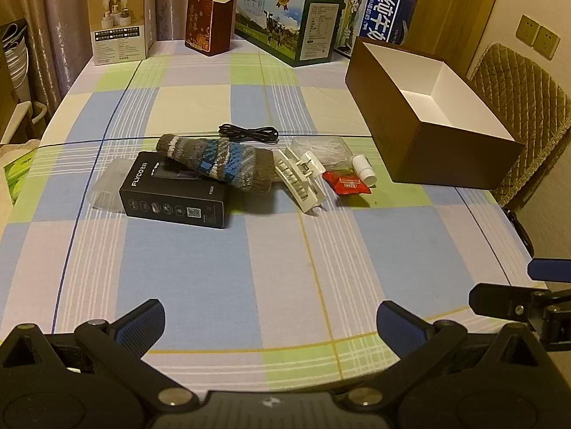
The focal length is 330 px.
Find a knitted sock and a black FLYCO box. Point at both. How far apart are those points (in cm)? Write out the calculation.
Knitted sock: pixel (246, 167), depth ≈ 36.9 cm
Black FLYCO box: pixel (159, 188), depth ≈ 35.3 cm
Offset across the image ≈ 10.2 cm
Depth offset = 36.9 − 35.3 = 1.6 cm
Distance = √(offset across the image² + depth offset²) = √(10.2² + 1.6²) = 10.3 cm
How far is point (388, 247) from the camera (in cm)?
39.5
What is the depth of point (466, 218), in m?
0.45
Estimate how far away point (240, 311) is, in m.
0.32
